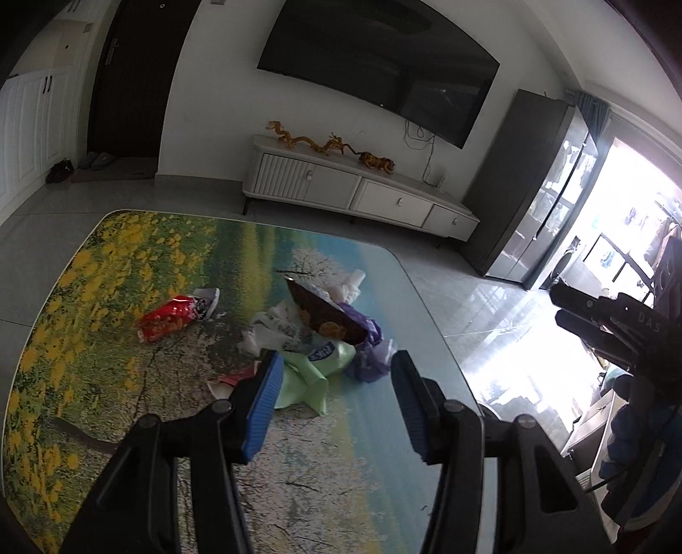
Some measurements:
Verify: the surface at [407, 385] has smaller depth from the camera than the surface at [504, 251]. yes
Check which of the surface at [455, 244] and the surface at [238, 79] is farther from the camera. the surface at [455, 244]
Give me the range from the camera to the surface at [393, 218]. roughly 1.72 m
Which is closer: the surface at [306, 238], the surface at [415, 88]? the surface at [306, 238]
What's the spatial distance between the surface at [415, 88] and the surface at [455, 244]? roughly 1.44 m
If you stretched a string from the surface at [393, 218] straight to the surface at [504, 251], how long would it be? roughly 1.02 m
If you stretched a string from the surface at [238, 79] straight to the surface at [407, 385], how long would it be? roughly 1.64 m
